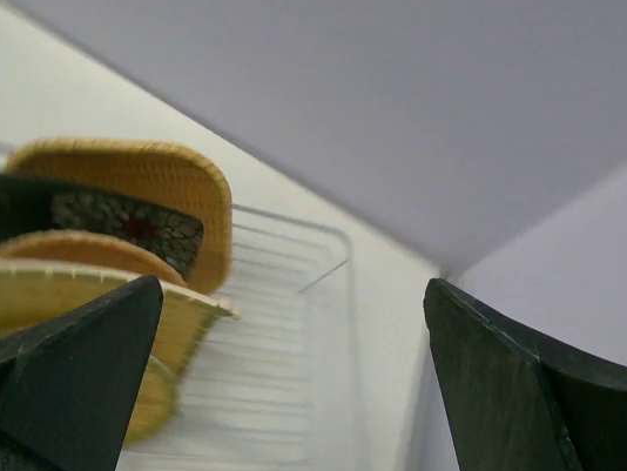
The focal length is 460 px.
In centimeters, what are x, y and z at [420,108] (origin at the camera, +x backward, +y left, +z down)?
(-56.9, -13.2, -15.7)

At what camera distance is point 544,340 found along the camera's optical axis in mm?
94

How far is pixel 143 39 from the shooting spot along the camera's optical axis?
631 mm

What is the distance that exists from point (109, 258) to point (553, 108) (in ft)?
1.585

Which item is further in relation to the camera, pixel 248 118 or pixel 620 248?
pixel 248 118

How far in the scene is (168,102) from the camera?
674mm

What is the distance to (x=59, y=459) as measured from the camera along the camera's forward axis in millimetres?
91

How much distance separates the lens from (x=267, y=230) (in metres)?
0.637

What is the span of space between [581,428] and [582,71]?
0.517 meters

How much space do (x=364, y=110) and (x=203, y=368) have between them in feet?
1.220

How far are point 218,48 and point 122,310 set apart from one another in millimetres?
556

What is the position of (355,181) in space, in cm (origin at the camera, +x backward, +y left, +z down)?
(-69.2, -6.2, -8.1)

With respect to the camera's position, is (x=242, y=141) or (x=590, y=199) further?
(x=242, y=141)

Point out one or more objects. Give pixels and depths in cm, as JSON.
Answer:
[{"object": "dish rack", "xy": [288, 340], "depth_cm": 57.2}]

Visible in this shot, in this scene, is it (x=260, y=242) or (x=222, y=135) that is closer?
(x=260, y=242)

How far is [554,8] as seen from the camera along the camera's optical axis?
0.443m

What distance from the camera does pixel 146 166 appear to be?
399 mm

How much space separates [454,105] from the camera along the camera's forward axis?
55.0 centimetres
